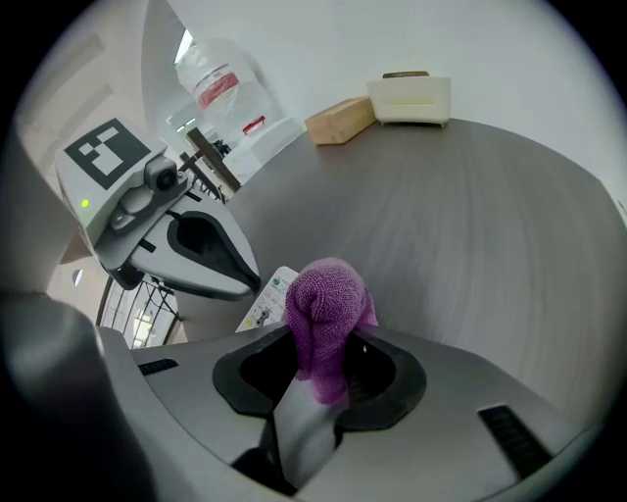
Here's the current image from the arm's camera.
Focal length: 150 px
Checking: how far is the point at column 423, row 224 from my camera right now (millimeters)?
Looking through the camera, the point at column 423, row 224 is about 146 millimeters away.
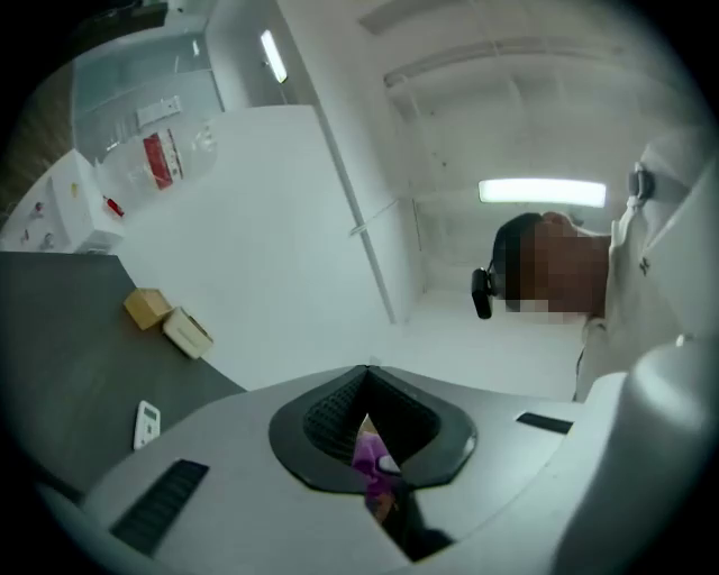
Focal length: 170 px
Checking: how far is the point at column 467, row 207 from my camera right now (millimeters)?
Looking through the camera, the point at column 467, row 207 is about 1728 millimeters away.
